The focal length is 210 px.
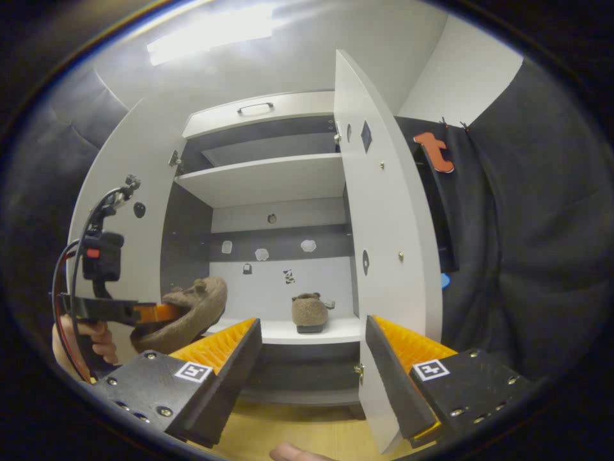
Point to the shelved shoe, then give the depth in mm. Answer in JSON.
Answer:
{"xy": [309, 310], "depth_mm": 380}

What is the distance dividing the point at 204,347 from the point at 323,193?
0.62m

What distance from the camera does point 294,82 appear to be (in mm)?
1471

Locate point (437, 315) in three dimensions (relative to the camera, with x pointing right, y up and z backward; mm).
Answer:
(86, -64, -105)

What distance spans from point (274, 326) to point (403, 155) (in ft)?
1.63

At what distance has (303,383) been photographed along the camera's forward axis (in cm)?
40.3

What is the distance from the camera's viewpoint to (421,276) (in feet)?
0.38

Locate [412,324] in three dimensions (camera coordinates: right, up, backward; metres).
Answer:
(0.079, -0.080, -0.124)

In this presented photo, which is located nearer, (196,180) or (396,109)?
(196,180)

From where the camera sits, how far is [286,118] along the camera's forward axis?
49.6 cm

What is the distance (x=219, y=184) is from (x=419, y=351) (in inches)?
24.37

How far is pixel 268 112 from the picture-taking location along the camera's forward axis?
1.630 ft

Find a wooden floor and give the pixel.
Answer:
[286, 429]

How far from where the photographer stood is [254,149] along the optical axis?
0.63 m

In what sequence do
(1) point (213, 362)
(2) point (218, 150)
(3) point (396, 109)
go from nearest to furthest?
(1) point (213, 362), (2) point (218, 150), (3) point (396, 109)

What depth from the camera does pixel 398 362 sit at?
0.08 m

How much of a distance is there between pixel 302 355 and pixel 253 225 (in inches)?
20.65

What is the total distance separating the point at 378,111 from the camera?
16.0 centimetres

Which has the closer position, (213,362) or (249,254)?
(213,362)
